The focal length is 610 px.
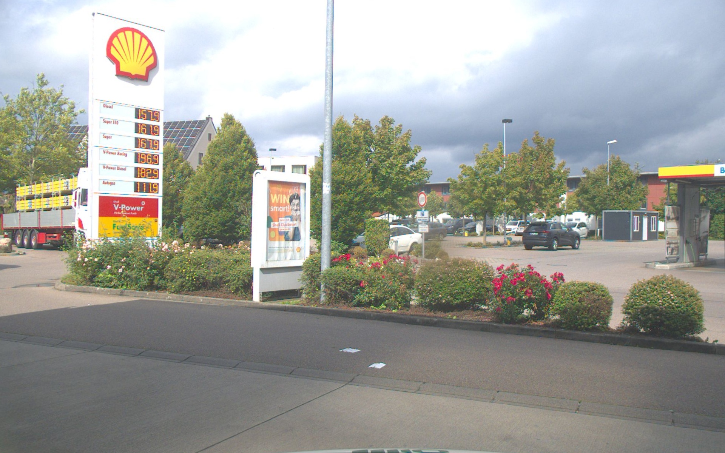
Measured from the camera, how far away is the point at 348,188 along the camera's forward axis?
1045 inches

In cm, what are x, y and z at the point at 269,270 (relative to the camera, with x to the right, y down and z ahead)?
(-213, 96, 1307)

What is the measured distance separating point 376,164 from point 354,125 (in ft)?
8.33

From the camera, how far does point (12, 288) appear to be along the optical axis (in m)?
16.0

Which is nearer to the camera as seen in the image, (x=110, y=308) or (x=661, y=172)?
(x=110, y=308)

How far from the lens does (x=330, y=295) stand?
38.2ft

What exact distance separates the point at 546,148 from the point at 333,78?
3318cm

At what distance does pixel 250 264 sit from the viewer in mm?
14097

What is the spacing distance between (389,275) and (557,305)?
3015mm

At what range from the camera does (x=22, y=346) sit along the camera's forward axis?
8.24m

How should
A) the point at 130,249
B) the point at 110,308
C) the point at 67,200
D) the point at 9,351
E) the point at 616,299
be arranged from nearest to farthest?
1. the point at 9,351
2. the point at 616,299
3. the point at 110,308
4. the point at 130,249
5. the point at 67,200

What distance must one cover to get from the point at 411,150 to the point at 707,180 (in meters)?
13.5

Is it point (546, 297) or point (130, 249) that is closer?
point (546, 297)

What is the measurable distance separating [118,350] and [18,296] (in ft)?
25.1

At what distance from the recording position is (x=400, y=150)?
31.5 meters

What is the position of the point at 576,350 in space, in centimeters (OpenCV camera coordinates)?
(265, 155, 775)

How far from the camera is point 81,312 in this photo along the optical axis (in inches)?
442

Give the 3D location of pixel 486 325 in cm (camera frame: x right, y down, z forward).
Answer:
(181, 150, 934)

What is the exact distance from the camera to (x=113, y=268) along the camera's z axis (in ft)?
46.7

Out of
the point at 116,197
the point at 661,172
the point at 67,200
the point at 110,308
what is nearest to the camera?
the point at 110,308

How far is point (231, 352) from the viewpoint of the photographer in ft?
25.0

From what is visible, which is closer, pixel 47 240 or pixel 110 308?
pixel 110 308

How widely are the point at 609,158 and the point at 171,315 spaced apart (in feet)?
163
